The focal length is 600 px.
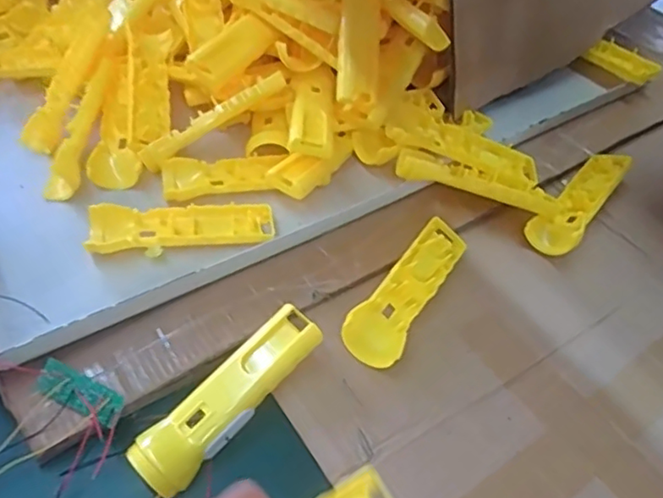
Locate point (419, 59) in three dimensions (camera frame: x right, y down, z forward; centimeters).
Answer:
(9.1, -19.7, 62.5)

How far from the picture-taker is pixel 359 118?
0.602 meters

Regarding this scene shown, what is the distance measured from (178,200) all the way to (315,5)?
22.6 cm

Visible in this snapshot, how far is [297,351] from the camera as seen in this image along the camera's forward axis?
46.1cm

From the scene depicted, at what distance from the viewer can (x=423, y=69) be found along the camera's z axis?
2.070ft

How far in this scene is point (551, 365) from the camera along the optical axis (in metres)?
0.498

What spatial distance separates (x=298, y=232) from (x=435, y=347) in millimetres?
158

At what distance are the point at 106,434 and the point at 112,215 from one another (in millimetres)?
191

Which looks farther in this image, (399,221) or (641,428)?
(399,221)

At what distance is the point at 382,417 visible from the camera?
18.00 inches

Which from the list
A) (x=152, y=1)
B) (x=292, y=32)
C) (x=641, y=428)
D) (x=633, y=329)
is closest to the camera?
(x=641, y=428)

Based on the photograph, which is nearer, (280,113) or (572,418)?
(572,418)

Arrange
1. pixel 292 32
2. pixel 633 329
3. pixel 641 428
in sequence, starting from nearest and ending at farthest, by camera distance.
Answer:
pixel 641 428 → pixel 633 329 → pixel 292 32

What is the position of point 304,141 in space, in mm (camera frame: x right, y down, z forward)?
(-25, -96, 538)

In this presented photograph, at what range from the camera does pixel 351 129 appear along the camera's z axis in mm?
616

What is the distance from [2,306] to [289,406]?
0.240 metres

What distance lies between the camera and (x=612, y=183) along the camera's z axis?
610 mm

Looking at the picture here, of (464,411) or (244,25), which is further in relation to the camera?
(244,25)

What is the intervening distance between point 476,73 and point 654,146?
0.233 m

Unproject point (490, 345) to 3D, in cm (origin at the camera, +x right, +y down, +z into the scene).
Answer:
(13.4, 8.1, 50.4)

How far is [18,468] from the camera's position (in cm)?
42.7

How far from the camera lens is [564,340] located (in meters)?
0.516

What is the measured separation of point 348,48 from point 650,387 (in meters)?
0.401
